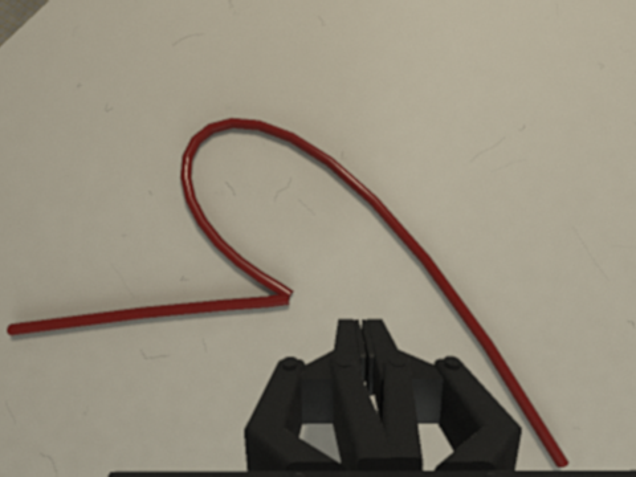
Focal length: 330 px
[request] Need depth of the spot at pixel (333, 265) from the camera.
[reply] 17.4 cm
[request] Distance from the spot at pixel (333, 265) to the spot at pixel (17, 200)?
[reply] 17.2 cm
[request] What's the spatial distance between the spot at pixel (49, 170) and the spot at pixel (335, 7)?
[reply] 19.5 cm
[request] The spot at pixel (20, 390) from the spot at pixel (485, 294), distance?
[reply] 23.0 cm
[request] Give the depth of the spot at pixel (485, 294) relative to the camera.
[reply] 17.0 cm
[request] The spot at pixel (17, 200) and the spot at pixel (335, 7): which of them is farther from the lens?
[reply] The spot at pixel (335, 7)
